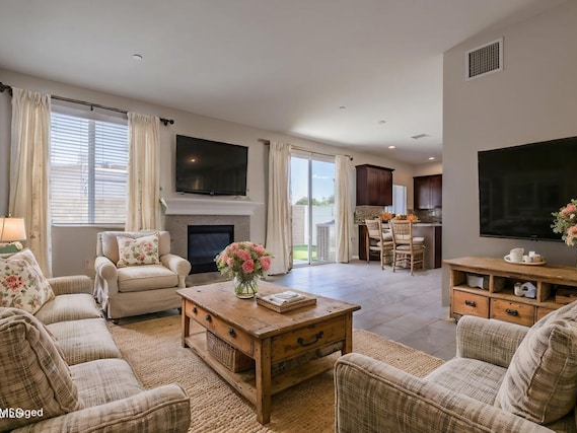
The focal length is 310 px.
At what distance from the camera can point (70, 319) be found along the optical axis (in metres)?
1.86

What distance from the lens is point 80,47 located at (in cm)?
285

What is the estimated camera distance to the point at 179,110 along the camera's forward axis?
4.57 m

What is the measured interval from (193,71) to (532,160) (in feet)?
11.1

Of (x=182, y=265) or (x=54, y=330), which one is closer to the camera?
(x=54, y=330)

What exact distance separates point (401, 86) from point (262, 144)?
2.59m

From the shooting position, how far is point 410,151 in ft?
25.4

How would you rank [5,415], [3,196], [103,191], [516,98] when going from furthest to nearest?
[103,191]
[3,196]
[516,98]
[5,415]

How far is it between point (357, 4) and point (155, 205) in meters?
3.37

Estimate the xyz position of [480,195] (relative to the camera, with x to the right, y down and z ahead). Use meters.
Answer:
(1.79, -0.20, 2.96)

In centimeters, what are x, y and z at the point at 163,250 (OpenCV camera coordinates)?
(-153, 42, 370)

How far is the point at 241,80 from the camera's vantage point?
3.66 m

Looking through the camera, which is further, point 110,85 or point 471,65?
point 110,85

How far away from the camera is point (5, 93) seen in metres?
3.25

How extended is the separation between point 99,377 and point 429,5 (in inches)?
124

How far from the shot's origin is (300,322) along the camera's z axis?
1.71 m

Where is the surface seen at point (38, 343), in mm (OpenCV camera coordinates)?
(-617, 312, 729)

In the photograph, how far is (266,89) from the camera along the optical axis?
3932 millimetres

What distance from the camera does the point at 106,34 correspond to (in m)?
2.67

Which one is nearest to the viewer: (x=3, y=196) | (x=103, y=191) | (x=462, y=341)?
(x=462, y=341)

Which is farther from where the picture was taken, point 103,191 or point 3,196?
point 103,191

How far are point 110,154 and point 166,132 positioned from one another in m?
0.84

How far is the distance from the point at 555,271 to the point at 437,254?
4.10m
